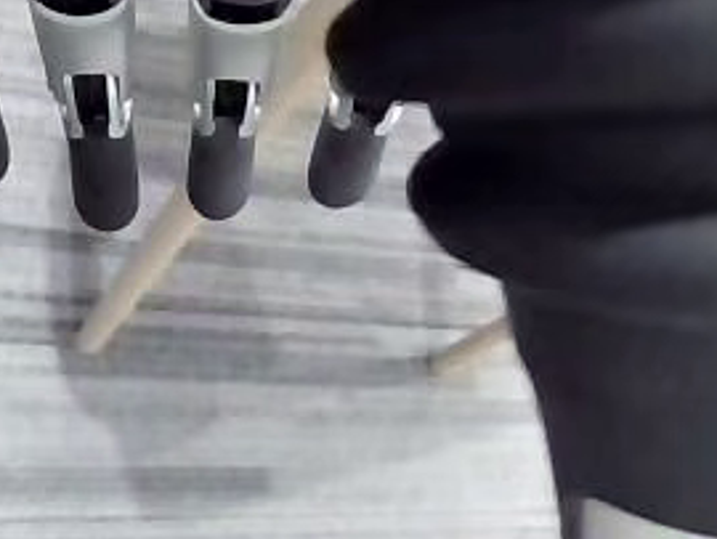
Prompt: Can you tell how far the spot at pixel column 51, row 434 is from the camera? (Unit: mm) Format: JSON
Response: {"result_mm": 621}

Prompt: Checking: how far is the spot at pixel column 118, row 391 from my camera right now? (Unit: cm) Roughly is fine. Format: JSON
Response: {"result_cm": 66}

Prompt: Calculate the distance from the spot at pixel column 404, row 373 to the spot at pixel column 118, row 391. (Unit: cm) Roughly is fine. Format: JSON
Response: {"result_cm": 29}

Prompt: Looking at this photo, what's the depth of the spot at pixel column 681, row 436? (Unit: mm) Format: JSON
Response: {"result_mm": 68}

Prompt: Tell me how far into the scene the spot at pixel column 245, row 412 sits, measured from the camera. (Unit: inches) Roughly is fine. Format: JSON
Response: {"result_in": 28}

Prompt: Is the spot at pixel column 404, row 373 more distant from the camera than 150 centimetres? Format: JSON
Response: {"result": false}

